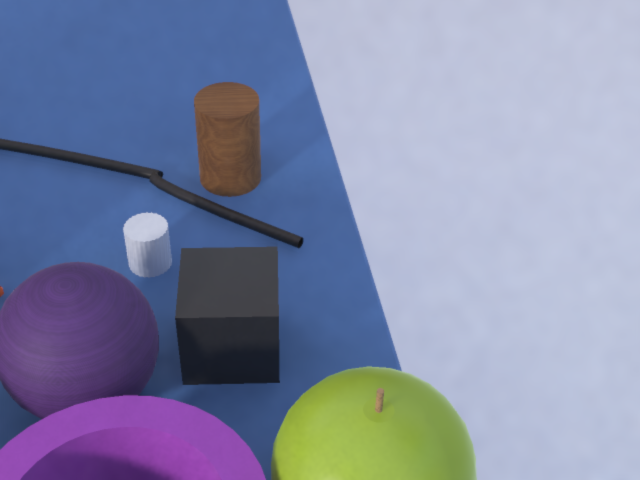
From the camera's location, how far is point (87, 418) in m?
0.359

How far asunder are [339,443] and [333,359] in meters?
0.115

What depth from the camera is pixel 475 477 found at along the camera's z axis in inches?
13.78

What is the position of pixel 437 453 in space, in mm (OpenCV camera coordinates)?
(40, 72, 332)

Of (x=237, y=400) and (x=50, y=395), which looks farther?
(x=237, y=400)

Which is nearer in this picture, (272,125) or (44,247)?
(44,247)

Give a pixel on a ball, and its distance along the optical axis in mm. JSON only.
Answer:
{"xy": [75, 338], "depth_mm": 373}

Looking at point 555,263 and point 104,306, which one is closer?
point 104,306

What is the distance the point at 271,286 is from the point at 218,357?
3.8 centimetres

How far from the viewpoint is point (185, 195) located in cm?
52.1

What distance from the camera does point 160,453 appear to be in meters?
0.365

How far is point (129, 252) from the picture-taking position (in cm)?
47.6

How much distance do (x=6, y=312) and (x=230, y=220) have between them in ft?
0.501

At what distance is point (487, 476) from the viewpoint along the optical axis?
1469 mm

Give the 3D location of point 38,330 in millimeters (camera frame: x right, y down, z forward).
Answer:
(-107, 34, 374)

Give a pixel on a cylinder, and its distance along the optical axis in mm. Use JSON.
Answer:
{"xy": [228, 138], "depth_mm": 504}

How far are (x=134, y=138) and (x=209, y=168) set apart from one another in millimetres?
70

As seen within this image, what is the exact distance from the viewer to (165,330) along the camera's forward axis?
0.456 m

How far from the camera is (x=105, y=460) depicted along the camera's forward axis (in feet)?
1.204
